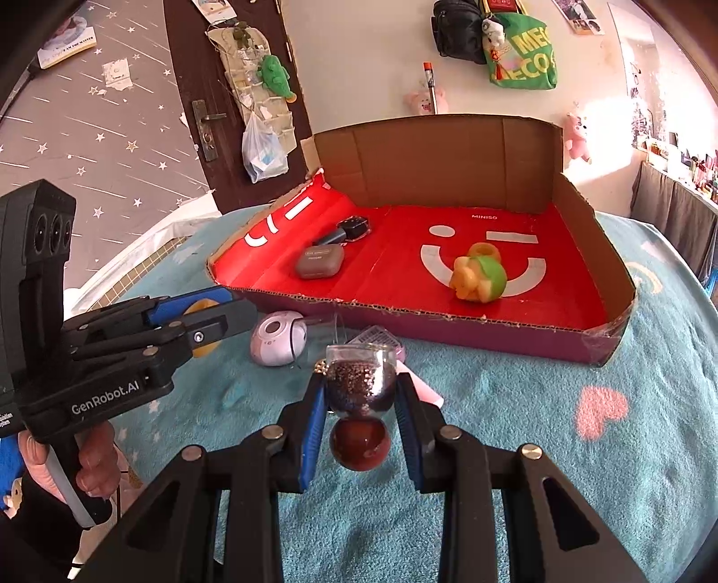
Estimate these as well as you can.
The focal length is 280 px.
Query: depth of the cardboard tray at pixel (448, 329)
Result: about 17.3 centimeters
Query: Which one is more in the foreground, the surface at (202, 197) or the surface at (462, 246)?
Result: the surface at (462, 246)
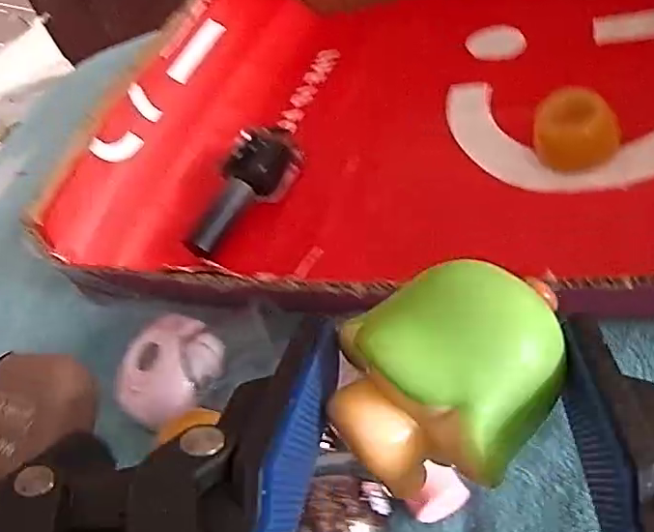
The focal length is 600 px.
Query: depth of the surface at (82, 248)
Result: about 30.6 centimeters
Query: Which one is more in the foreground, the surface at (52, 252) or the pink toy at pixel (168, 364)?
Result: the pink toy at pixel (168, 364)
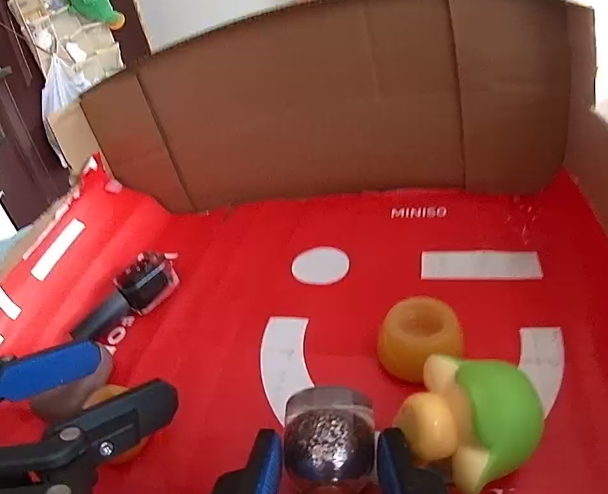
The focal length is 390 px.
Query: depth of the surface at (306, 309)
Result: about 19.3 centimeters
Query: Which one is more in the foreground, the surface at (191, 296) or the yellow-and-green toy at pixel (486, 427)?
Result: the yellow-and-green toy at pixel (486, 427)
